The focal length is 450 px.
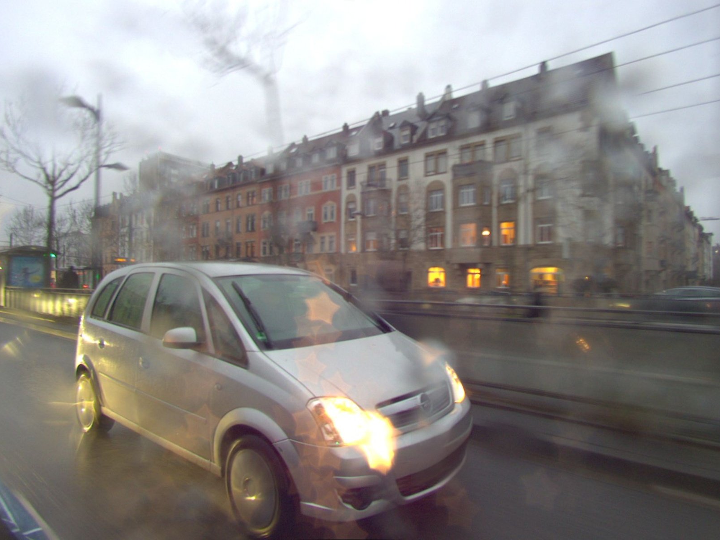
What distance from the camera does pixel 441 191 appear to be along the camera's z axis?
42441 millimetres

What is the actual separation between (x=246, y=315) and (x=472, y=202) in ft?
121

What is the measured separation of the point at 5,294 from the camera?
18.3m

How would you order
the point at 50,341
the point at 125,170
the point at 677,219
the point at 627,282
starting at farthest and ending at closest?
the point at 677,219 → the point at 627,282 → the point at 125,170 → the point at 50,341

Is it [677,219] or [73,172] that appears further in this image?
[677,219]

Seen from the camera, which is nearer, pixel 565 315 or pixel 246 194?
pixel 565 315

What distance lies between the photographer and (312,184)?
176ft

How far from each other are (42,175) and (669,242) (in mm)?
72885

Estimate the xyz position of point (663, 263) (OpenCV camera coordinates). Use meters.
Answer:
(36.48, -0.82, 54.76)

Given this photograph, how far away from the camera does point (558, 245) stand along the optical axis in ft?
116

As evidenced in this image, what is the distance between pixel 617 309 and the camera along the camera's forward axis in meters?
15.0

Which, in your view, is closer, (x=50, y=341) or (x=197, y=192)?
(x=50, y=341)

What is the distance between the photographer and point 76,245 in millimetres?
50935

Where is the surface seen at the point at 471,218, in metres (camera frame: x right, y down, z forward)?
(9.66, -4.33, 38.94)

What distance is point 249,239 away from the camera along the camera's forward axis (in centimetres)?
6128

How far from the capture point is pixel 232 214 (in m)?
64.1

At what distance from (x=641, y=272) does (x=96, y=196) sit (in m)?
51.3

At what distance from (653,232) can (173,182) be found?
4881 cm

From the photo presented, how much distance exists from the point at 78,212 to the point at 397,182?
99.0 feet

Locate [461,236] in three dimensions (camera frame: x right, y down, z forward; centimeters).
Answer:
(891, -292, 3989)

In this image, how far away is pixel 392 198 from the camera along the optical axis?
4581 cm

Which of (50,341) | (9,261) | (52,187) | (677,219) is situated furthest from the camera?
(677,219)

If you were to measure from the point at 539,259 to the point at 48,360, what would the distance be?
34.5 m
